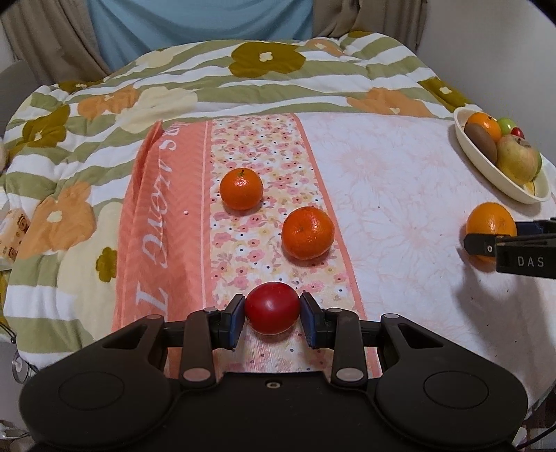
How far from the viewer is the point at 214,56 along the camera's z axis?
77.0cm

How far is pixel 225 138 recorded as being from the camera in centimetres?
27.7

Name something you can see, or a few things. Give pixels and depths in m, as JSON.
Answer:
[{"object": "red fruit", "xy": [272, 307], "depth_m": 0.133}]

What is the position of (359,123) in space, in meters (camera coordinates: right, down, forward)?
(0.110, -0.152, 0.296)

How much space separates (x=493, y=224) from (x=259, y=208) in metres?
0.216

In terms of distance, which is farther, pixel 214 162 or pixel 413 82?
pixel 413 82

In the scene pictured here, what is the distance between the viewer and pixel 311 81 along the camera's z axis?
2.233 ft

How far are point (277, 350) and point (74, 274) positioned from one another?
0.446m

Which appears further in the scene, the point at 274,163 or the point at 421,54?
the point at 421,54

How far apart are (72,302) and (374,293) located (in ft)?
1.606

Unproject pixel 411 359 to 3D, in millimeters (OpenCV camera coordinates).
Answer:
(40, 34, 62)

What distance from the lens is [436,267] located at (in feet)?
0.634

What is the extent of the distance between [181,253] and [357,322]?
0.502 ft

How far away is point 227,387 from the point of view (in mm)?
59

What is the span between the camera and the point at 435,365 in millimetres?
57

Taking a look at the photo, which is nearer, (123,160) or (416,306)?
(416,306)

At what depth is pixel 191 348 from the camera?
2.96 inches

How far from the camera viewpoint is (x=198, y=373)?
0.207 feet
